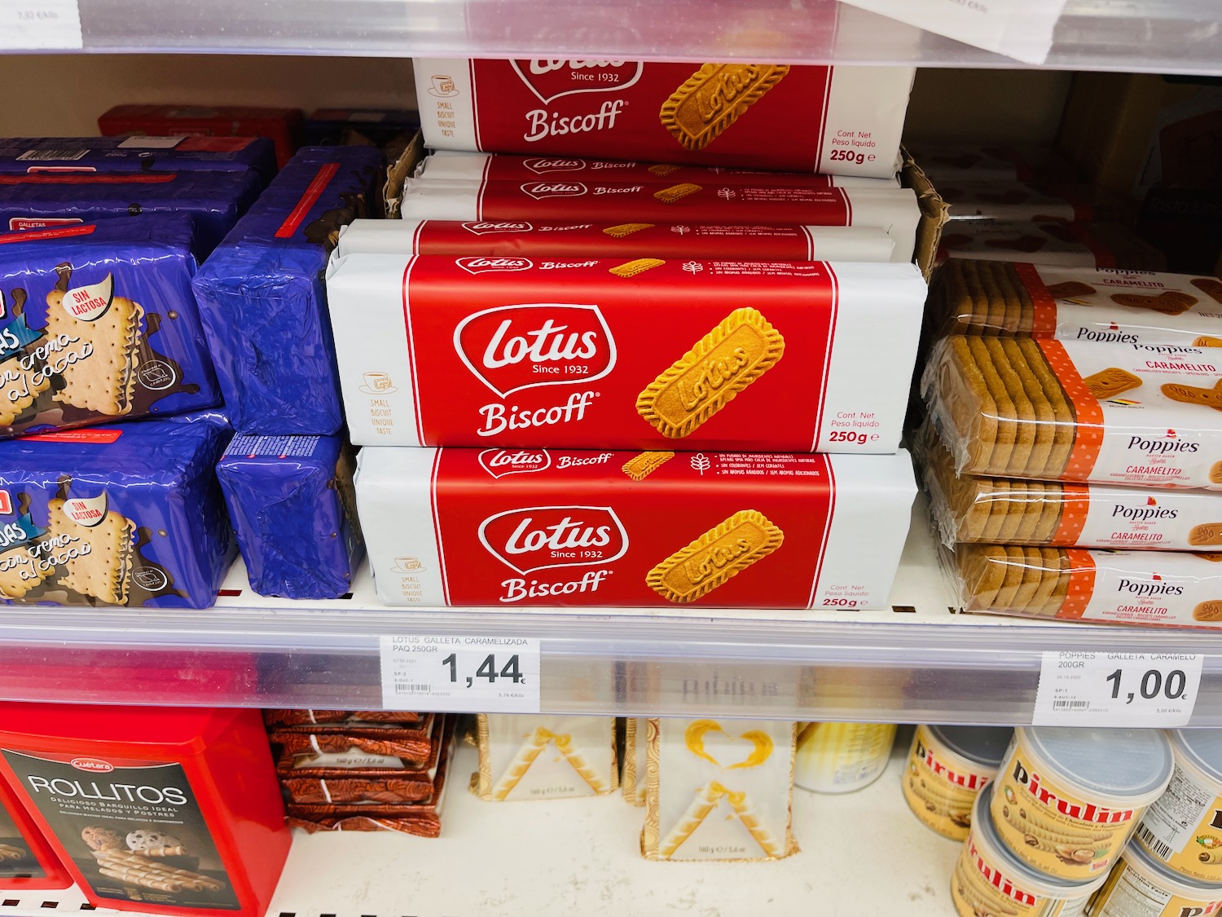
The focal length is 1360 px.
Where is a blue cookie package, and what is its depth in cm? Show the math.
Pixel: (285, 293)
Edge pixels: (253, 430), (319, 147)
Size in pixels = sqrt((319 - 253)^2 + (430 - 147)^2) = 291 px
Physical size: about 10.9 cm
Depth = focal length * physical size / size in pixels = 1360 * 10.9 / 291 = 50.9 cm
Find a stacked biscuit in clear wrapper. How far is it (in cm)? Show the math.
Pixel: (362, 769)
Edge pixels: (276, 760), (445, 777)
Size in pixels = sqrt((445 - 276)^2 + (777 - 760)^2) = 170 px
Physical size: about 8.4 cm
Depth = focal length * physical size / size in pixels = 1360 * 8.4 / 170 = 67.2 cm
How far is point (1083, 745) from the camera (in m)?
0.598
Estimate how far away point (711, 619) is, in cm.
54.9
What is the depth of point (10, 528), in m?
0.527
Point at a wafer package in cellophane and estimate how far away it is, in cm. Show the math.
Pixel: (718, 790)
Edge pixels: (645, 807), (792, 772)
Size in pixels = sqrt((792 - 645)^2 + (807 - 772)^2) = 151 px
Physical size: about 7.3 cm
Depth = focal length * physical size / size in pixels = 1360 * 7.3 / 151 = 65.7 cm
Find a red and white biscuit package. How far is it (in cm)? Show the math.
Pixel: (626, 352)
Edge pixels: (337, 347), (914, 357)
Size in pixels = sqrt((914 - 337)^2 + (357 - 347)^2) = 577 px
Physical size: about 21.1 cm
Depth = focal length * physical size / size in pixels = 1360 * 21.1 / 577 = 49.7 cm
